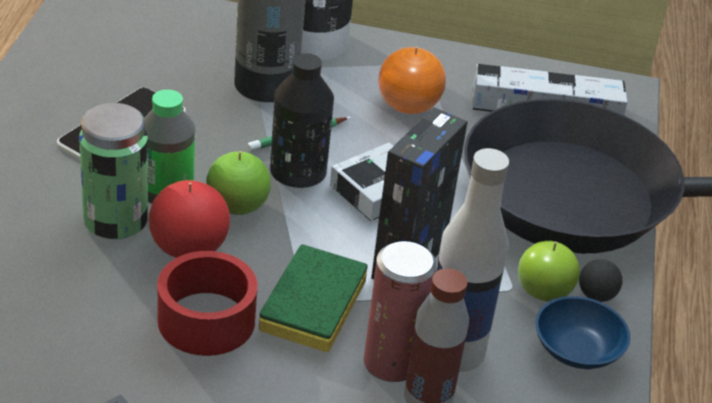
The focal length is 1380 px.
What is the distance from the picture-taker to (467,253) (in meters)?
1.21

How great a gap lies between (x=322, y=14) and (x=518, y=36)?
41.9 cm

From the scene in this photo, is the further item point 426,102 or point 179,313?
point 426,102

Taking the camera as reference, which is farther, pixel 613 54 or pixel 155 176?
pixel 613 54

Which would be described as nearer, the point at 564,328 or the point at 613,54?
the point at 564,328

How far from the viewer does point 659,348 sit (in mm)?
2428

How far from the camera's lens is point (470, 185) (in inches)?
46.83

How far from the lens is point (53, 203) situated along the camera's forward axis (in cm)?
143.3

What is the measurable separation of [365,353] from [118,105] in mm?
346

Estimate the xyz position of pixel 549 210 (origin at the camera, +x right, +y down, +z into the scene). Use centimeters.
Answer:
(20.9, 1.0, 149.2)

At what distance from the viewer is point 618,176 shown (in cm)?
155.0

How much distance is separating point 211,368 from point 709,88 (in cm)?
207.1

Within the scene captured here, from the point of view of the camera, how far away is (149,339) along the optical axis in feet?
4.25

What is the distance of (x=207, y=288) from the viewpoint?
4.417 ft

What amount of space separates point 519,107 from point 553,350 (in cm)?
37.1

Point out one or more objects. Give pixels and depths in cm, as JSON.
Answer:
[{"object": "sponge", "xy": [313, 298], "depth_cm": 132.2}, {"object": "bottle", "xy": [479, 250], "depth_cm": 120.8}]

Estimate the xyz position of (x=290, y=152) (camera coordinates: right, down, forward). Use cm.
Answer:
(-6.9, -5.2, 145.8)

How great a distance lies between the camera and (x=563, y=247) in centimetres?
137.0
